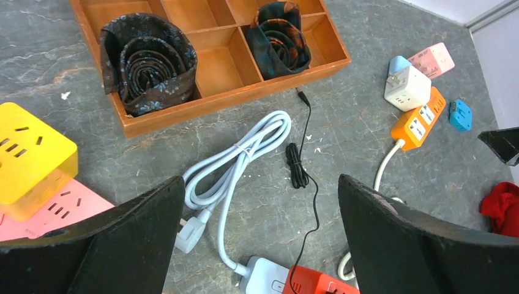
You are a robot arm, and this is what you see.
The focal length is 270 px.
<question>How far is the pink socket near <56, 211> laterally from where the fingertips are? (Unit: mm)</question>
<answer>181 millimetres to the left</answer>
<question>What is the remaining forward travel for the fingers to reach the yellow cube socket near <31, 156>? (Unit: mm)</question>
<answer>36 millimetres</answer>
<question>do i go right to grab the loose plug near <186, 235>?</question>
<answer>no</answer>
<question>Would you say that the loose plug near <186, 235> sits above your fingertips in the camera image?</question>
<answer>no</answer>
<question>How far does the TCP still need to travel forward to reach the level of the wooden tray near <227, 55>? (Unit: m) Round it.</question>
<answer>0.26 metres</answer>
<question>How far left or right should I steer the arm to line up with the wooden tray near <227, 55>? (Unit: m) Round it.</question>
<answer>0.05 metres to the left</answer>
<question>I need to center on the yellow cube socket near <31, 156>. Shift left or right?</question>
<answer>left</answer>
